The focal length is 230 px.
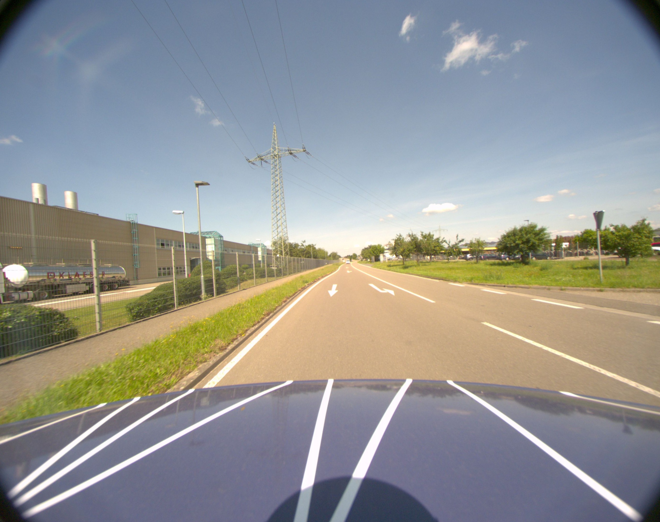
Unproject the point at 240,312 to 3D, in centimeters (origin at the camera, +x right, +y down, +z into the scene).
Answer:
(-268, 143, 684)

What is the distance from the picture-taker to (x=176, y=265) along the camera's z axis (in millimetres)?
7834

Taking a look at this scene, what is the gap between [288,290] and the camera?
466 inches

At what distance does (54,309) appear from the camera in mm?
4420

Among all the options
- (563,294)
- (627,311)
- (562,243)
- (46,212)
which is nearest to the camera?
(627,311)

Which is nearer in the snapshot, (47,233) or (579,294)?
(579,294)

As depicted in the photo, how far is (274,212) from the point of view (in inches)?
2183

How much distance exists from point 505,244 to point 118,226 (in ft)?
168

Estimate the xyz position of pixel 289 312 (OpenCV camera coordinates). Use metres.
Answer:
(-1.44, 1.68, 7.95)

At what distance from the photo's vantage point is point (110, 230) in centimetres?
3377

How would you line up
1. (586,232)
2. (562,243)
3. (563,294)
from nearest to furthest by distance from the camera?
1. (563,294)
2. (586,232)
3. (562,243)

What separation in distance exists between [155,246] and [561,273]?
181 feet

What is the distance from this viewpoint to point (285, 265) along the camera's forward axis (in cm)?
2382

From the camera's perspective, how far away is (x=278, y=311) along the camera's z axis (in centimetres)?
754

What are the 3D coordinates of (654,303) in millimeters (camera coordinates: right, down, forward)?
(9758, 1213, 6992)

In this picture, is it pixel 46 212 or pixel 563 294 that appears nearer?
pixel 563 294

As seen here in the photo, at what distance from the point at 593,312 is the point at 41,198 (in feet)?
194

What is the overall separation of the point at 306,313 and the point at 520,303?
7683 millimetres

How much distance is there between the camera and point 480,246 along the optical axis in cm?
2995

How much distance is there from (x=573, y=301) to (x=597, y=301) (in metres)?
0.57

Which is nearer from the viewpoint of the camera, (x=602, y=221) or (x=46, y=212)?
(x=602, y=221)

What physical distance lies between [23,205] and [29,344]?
1249 inches

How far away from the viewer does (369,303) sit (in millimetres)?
8937
